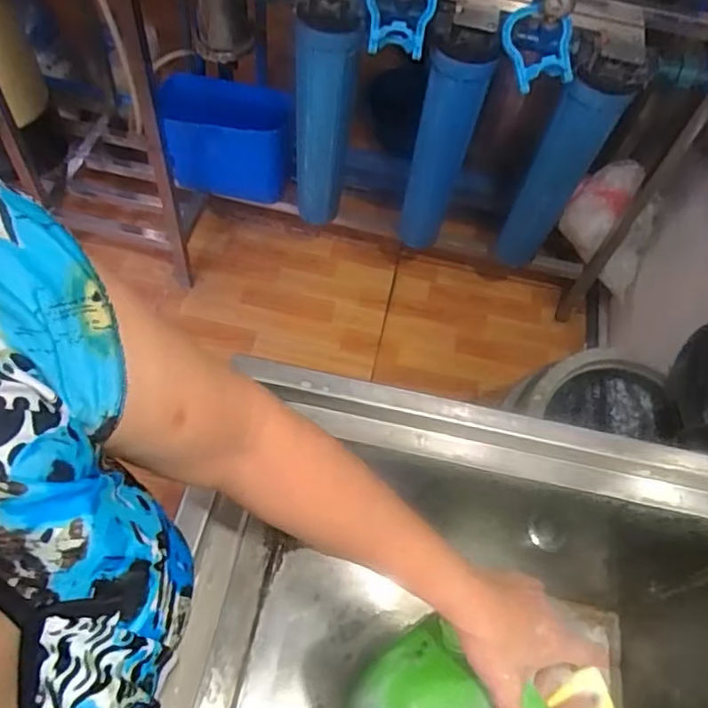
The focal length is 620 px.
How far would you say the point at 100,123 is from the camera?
183.4cm

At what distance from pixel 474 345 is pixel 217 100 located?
3.104ft

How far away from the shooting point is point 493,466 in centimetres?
60.7

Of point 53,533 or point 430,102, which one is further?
point 430,102

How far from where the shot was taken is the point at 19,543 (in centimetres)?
22.7

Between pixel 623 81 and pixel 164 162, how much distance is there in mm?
952

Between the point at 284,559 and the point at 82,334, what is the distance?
739 millimetres

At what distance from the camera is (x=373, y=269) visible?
1.887 metres

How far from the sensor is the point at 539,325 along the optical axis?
1833 mm

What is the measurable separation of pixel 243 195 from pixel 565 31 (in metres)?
0.954

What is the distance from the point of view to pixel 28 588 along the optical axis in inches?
9.03

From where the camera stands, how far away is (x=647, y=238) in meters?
1.601

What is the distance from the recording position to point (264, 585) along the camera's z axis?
2.958 feet

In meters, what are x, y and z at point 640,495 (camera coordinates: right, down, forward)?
(0.275, 0.136, 0.593)

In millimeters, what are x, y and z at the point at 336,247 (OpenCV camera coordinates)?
(-54, -329, 1917)

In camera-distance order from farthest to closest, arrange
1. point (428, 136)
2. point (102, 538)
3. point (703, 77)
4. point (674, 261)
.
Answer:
1. point (674, 261)
2. point (428, 136)
3. point (703, 77)
4. point (102, 538)

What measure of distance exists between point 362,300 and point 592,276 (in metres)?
0.646

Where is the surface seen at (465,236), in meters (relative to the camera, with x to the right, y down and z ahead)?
(0.325, -0.343, 1.804)

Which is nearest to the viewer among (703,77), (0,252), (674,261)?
(0,252)

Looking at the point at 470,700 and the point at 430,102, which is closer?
the point at 470,700

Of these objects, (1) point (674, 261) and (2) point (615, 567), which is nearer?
(2) point (615, 567)

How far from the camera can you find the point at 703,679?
0.905 meters

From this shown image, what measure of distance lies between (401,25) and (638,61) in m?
0.414
